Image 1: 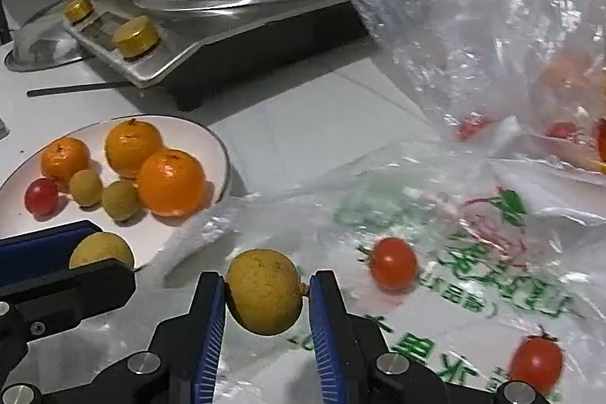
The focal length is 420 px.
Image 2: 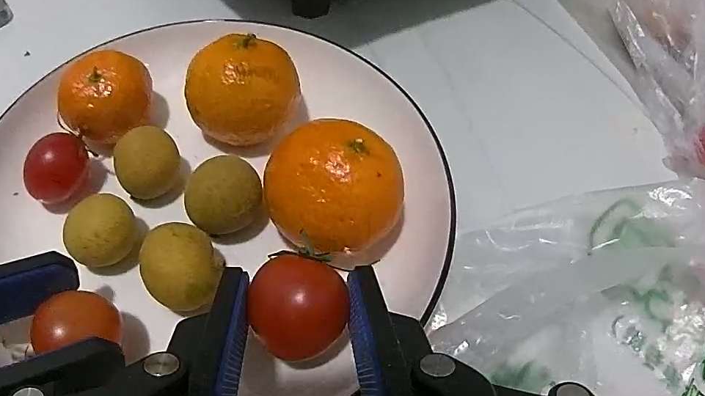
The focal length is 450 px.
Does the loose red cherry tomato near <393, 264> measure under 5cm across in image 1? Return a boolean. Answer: true
